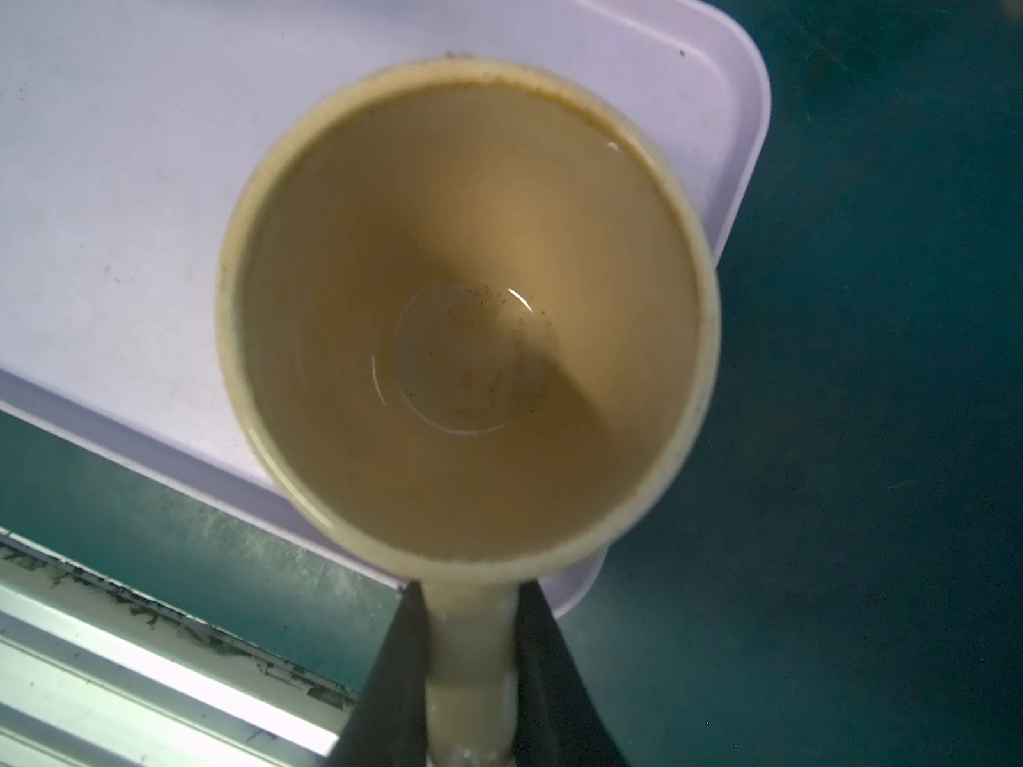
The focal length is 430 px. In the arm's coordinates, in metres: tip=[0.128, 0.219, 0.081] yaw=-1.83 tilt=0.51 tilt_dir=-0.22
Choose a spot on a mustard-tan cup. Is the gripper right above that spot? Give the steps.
Mustard-tan cup: pixel (545, 344)
Where the gripper would land: (459, 504)
Offset right in the picture ≈ 0.027 m
Offset up in the picture ≈ 0.055 m
Picture right, in the arm's axes = (cos(yaw), sin(yaw)) = (cos(-1.83), sin(-1.83)) = (-0.256, -0.967)
Picture up, in the arm's axes = (-sin(yaw), cos(yaw)) = (0.967, -0.256)
Move = offset right · picture right + offset up · picture up = 0.027 · (-0.256, -0.967) + 0.055 · (0.967, -0.256) = (0.046, -0.040) m
New position = tip + move = (0.128, 0.219) + (0.046, -0.040) = (0.174, 0.179) m
Length of the move = √(0.046² + (-0.040)²) = 0.061 m
Lined up (within 0.02 m)? 0.061 ≥ 0.02, so no
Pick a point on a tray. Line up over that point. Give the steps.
Tray: pixel (59, 137)
Where the gripper would land: (459, 504)
Offset right in the picture ≈ -0.153 m
Offset up in the picture ≈ 0.132 m
Picture right, in the arm's axes = (cos(yaw), sin(yaw)) = (cos(-1.83), sin(-1.83)) = (-0.256, -0.967)
Picture up, in the arm's axes = (-sin(yaw), cos(yaw)) = (0.967, -0.256)
Move = offset right · picture right + offset up · picture up = -0.153 · (-0.256, -0.967) + 0.132 · (0.967, -0.256) = (0.167, 0.114) m
New position = tip + move = (0.128, 0.219) + (0.167, 0.114) = (0.295, 0.333) m
Length of the move = √(0.167² + 0.114²) = 0.202 m
Lined up already (within 0.02 m)? 0.202 ≥ 0.02, so no
